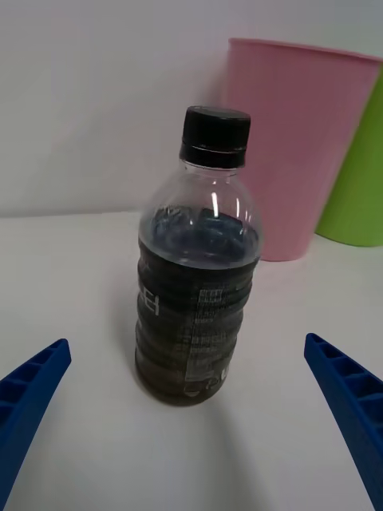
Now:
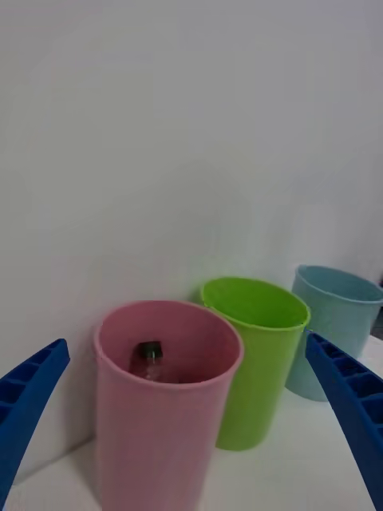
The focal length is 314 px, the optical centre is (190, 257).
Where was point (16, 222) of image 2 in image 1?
out of view
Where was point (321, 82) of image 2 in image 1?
out of view
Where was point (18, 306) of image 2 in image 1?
[163, 8]
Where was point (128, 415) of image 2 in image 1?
[252, 100]
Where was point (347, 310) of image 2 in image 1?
out of view
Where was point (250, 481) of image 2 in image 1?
[357, 264]
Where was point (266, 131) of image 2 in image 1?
out of view
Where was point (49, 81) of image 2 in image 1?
out of view
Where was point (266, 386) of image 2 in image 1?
out of view
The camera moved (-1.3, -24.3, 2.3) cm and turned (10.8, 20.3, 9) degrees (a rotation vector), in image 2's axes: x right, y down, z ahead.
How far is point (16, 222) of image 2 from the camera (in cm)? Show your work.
Match in image 1: out of view, so can't triangulate
Depth by eye: about 30.0 cm
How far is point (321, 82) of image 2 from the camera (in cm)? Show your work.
Match in image 1: out of view, so can't triangulate
Depth by eye: about 57.2 cm
